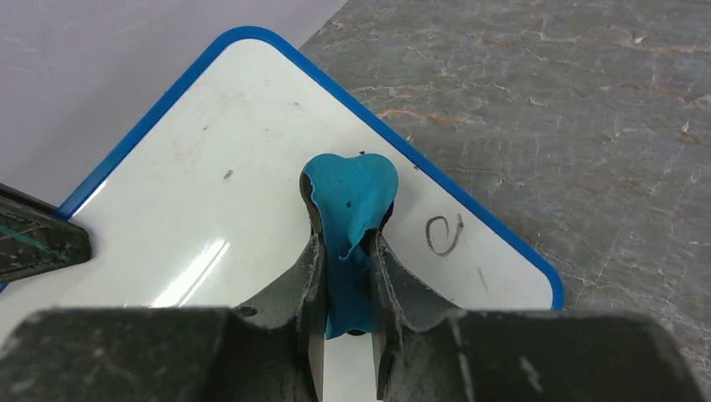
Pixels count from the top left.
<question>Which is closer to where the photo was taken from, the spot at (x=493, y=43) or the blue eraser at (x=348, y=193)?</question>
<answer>Should be the blue eraser at (x=348, y=193).</answer>
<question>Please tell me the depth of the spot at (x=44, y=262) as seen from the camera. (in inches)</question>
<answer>5.2 in or so.</answer>
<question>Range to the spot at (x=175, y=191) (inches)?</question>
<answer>Depth: 5.9 in.</answer>
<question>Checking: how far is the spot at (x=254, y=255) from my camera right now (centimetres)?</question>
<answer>Somewhere near 15.4 cm.</answer>
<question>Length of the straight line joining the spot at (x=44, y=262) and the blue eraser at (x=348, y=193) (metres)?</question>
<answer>It comes to 0.116 m.</answer>
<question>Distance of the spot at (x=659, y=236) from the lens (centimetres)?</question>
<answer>Approximately 19.5 cm.</answer>
